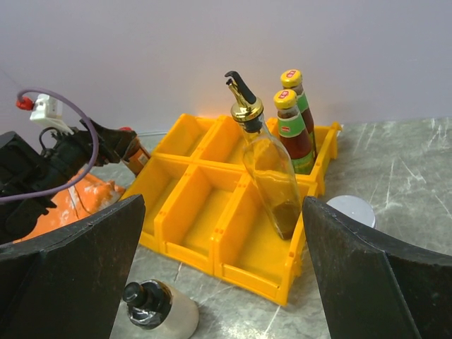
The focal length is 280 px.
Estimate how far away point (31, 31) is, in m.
0.62
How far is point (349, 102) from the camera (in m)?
0.56
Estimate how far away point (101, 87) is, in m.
0.71
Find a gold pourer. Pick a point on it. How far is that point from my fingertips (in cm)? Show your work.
Where the fingertips would meet: pixel (221, 202), depth ≈ 14.9 cm
Gold pourer: pixel (268, 170), depth ≈ 34.4 cm
Ahead = object depth - fingertip depth = 34.4 - 14.9 = 19.5 cm
Right of the fingertips ≈ 5.1 cm
Down from the fingertips ≈ -1.5 cm
Distance = √(ahead² + right² + down²) = √(19.5² + 5.1² + (-1.5)²) = 20.2 cm
